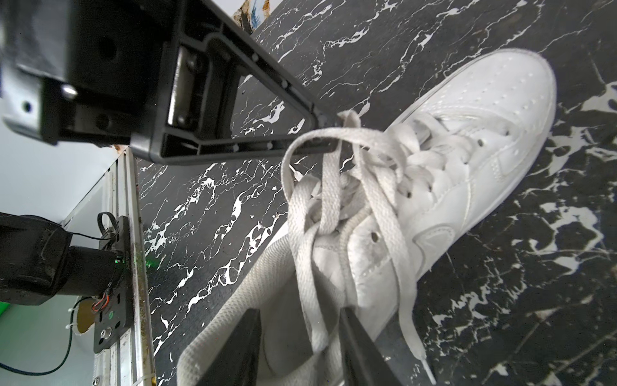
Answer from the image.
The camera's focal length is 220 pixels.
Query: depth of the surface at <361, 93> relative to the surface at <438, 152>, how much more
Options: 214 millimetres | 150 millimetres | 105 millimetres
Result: 150 millimetres
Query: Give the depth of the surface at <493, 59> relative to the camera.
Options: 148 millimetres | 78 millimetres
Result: 148 millimetres
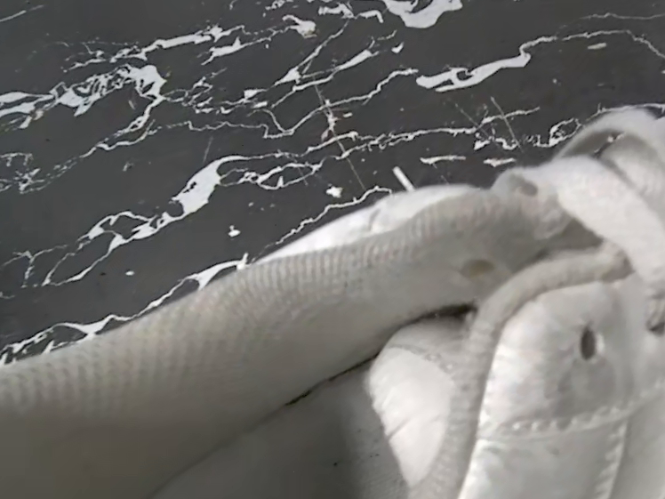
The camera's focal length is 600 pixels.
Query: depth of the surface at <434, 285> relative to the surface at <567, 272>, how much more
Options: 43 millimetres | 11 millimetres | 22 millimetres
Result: 22 millimetres
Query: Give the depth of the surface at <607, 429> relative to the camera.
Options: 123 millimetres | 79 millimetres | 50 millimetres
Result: 79 millimetres
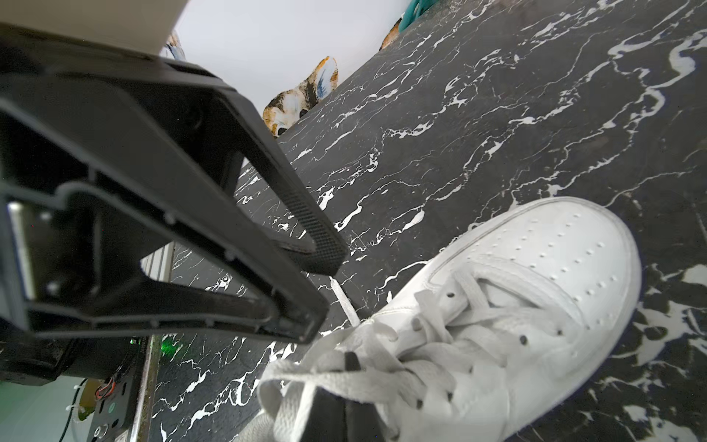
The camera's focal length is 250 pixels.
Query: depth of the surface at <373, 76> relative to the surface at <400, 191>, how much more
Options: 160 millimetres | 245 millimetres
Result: 160 millimetres
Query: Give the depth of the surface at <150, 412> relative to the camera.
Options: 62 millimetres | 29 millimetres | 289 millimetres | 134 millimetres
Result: 289 millimetres
